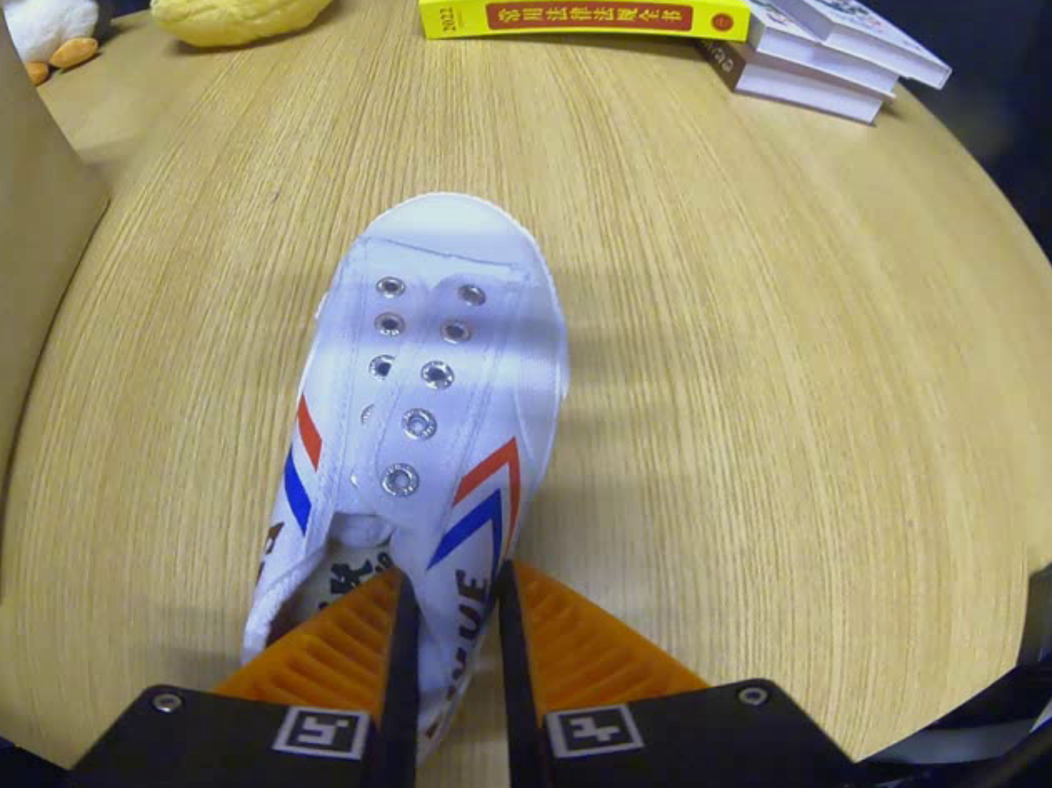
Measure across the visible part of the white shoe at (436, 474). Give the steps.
Real size ≈ 6.7 cm
Edges: (289, 436), (531, 499)
Apparent size = √((531 - 289)² + (499 - 436)²) = 250 px
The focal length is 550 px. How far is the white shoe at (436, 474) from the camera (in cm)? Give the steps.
Depth = focal length × real size / apparent size = 550 × 6.7 / 250 = 14.7 cm
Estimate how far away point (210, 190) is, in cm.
27.0
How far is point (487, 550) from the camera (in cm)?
13.1
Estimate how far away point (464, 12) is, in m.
0.329
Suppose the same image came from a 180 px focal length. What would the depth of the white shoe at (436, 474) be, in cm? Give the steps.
Depth = focal length × real size / apparent size = 180 × 6.7 / 250 = 4.8 cm
